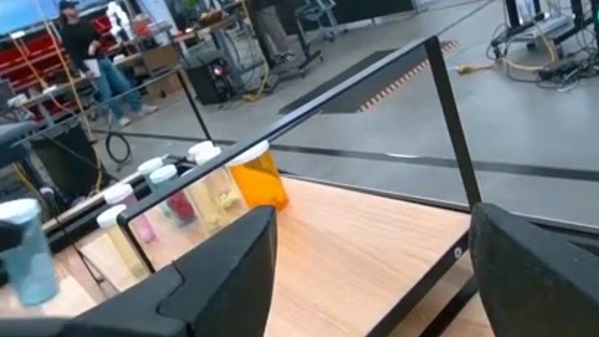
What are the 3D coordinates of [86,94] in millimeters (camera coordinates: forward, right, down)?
(4257, -1867, -650)

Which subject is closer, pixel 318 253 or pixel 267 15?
pixel 318 253

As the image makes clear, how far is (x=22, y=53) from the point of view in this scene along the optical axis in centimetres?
419.1

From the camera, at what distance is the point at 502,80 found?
2.866 meters

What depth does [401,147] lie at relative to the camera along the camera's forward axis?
2458mm

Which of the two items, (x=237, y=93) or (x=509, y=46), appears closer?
(x=509, y=46)

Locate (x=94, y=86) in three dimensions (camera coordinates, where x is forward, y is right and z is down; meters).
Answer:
(4.198, -1.768, -0.719)

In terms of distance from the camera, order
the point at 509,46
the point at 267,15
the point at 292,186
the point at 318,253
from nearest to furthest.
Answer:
the point at 318,253 < the point at 292,186 < the point at 509,46 < the point at 267,15

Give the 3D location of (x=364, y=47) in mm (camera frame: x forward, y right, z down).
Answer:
(4261, 593, -1100)

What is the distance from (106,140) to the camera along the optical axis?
12.250ft

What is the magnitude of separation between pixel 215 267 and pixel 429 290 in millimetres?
251

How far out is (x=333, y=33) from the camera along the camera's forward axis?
4.369 m

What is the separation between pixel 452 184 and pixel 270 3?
8.572 ft

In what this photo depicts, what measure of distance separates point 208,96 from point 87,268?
3.818 meters

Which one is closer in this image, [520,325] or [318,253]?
[520,325]

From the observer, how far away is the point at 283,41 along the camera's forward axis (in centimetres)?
414.9

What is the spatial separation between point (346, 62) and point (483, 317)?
3838 mm

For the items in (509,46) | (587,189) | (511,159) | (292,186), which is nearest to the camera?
(292,186)

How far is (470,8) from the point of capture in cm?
423.7

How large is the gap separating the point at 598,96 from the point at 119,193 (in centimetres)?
245.1

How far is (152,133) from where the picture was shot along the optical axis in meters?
3.977

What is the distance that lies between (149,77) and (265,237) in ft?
15.384

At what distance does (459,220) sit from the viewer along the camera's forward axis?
338mm
